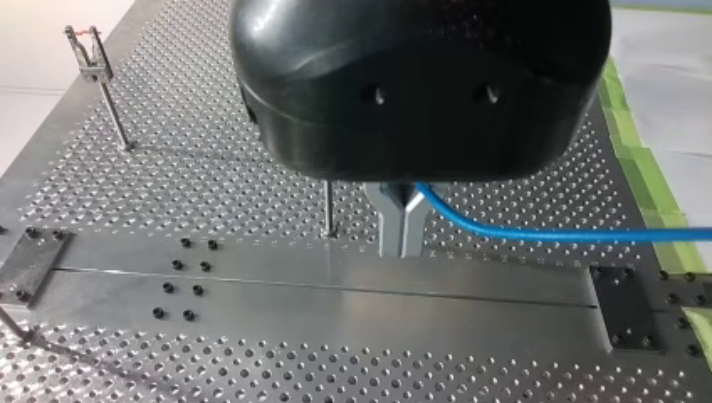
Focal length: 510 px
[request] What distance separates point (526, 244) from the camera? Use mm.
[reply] 588 millimeters
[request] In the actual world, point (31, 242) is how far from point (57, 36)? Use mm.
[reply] 1444 millimeters
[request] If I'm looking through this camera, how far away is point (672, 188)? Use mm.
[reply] 657 millimeters
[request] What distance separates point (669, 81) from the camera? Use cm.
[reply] 82.7 centimeters
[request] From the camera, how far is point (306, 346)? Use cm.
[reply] 49.6 centimeters
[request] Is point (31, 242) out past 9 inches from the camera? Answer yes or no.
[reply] yes
